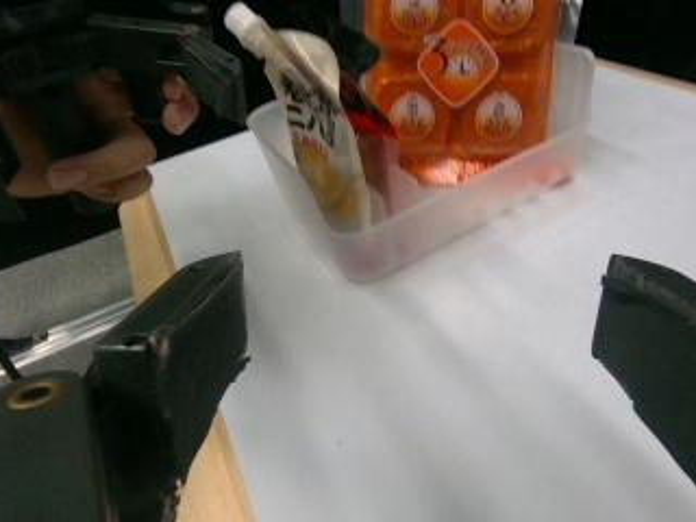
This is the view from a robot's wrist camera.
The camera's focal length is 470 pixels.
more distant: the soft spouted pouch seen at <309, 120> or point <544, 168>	point <544, 168>
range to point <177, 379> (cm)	6
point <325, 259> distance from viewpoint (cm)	36
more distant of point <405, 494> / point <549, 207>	point <549, 207>
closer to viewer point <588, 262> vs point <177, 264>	point <588, 262>
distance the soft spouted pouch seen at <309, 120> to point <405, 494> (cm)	21
